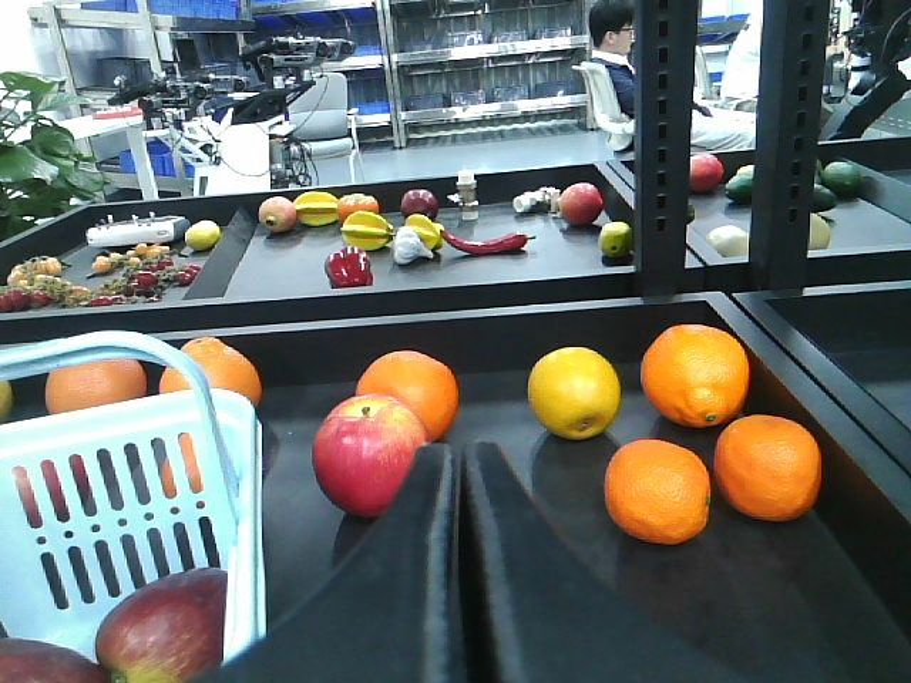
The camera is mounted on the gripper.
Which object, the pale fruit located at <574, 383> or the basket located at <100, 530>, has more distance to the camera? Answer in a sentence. It would be the pale fruit.
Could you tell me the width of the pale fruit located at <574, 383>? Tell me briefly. Close to 8.2 cm.
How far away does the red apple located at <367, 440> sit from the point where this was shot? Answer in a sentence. It's 55.4 cm away.
